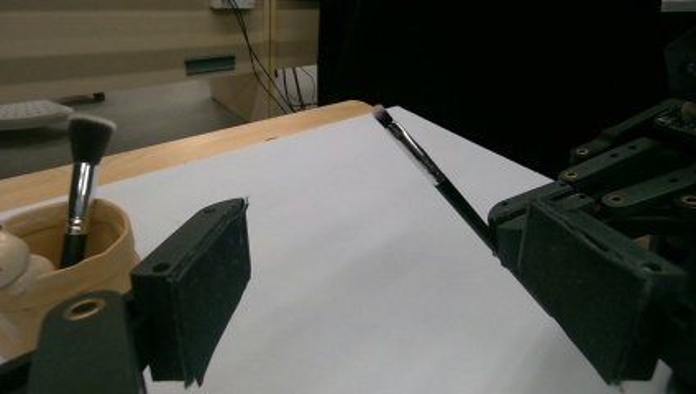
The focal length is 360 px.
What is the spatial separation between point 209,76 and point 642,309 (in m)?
1.63

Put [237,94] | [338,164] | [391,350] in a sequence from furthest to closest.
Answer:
1. [237,94]
2. [338,164]
3. [391,350]

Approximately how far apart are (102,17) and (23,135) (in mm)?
774

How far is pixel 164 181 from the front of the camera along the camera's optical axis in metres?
0.39

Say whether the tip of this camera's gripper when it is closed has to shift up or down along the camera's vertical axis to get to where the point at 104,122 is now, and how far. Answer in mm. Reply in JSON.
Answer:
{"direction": "up", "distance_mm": 56}

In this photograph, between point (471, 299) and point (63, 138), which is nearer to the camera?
point (471, 299)

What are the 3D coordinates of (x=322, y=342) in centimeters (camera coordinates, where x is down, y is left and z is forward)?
(10.6, 1.9, 25.9)

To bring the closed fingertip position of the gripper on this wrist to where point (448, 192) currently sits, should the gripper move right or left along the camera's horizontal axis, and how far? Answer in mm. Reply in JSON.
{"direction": "right", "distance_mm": 29}

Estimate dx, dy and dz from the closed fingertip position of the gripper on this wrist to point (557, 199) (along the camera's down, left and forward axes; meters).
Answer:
(-0.006, -0.085, 0.047)

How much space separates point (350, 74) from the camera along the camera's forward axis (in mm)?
1518

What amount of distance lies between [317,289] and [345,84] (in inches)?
53.60

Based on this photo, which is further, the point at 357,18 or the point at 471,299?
the point at 357,18

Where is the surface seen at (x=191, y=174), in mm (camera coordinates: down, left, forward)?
(-25, 179, 405)

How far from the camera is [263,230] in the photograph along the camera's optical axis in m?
0.35

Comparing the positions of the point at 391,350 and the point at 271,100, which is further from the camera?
the point at 271,100

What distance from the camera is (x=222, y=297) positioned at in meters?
0.08

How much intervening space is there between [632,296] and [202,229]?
0.277ft

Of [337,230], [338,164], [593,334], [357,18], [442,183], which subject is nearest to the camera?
[593,334]

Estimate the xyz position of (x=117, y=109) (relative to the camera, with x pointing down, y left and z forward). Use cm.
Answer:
(-45.1, 118.4, 181.0)

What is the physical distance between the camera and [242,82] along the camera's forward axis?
70.47 inches

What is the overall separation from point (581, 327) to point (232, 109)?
2.08m

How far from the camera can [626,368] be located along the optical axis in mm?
65

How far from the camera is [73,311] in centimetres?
6.0

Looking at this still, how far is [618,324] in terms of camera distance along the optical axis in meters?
0.07

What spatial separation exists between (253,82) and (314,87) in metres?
0.46

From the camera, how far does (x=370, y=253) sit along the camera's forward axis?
340mm

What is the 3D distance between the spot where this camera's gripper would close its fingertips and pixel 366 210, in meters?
0.28
